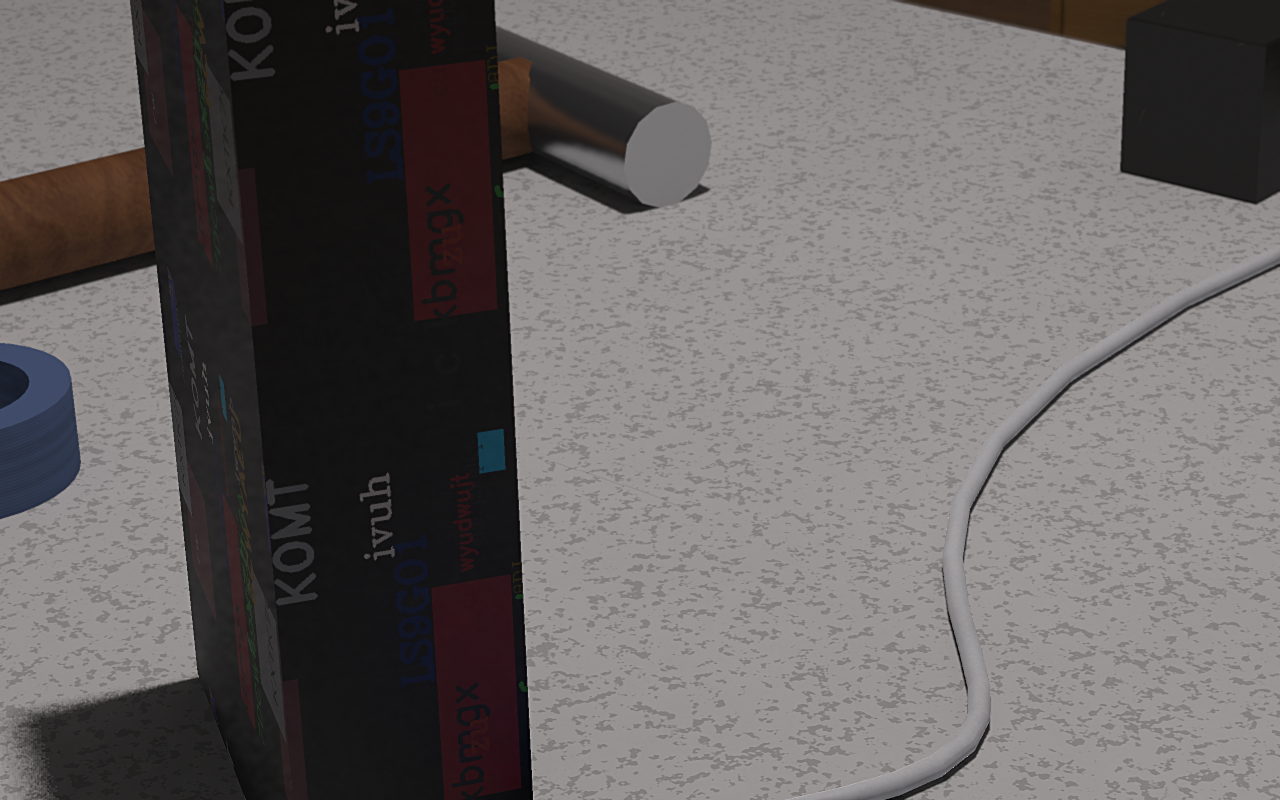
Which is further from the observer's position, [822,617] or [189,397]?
[822,617]

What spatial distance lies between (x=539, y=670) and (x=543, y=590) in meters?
0.030

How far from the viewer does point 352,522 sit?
0.420 m

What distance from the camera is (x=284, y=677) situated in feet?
1.398

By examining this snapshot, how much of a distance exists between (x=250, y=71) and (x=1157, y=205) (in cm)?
38.4

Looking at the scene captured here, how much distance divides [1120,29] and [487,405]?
200.5 cm

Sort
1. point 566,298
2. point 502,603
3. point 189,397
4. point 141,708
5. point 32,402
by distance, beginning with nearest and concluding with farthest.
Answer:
1. point 502,603
2. point 189,397
3. point 141,708
4. point 32,402
5. point 566,298

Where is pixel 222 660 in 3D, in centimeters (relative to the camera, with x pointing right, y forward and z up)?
(-6.9, 49.0, -4.3)

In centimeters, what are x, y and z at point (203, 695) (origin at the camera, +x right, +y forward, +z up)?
(-7.7, 52.2, -5.2)

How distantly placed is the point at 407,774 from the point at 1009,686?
126 millimetres

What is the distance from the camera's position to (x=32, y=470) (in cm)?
58.9

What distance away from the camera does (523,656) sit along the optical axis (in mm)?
437

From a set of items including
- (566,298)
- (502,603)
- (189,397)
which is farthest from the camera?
(566,298)

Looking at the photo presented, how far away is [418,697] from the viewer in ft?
1.425

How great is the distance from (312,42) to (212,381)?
0.077 metres

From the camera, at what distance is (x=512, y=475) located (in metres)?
0.425

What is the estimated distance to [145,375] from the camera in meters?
0.651

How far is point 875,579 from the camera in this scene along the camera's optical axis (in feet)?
1.821

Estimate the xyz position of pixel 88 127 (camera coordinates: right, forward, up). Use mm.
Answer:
(-150, 804, 74)

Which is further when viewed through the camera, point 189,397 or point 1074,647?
point 1074,647

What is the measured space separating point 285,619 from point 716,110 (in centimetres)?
40.3

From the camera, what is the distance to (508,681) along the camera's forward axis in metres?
0.438
